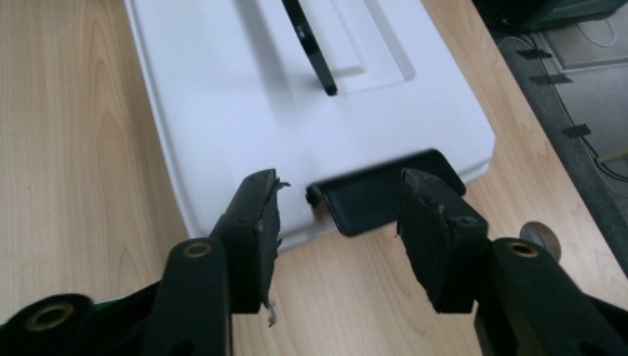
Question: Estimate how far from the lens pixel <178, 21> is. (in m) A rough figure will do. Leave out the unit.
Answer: 0.17

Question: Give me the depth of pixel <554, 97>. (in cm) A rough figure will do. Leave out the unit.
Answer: 132

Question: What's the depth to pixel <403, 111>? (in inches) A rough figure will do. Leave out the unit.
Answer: 7

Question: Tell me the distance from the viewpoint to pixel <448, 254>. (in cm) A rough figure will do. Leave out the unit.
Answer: 7

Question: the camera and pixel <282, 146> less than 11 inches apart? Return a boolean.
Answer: true

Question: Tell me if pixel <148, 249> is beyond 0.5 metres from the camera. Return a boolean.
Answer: false

